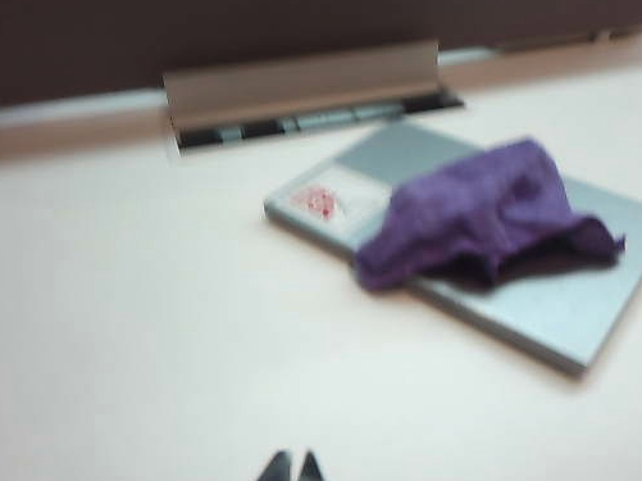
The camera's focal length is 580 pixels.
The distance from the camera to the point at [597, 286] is 46 centimetres.
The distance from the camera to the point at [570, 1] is 85 centimetres.
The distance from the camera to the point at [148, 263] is 53 centimetres.
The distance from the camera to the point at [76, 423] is 40 centimetres.
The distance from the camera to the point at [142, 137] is 71 centimetres.
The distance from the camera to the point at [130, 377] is 43 centimetres.
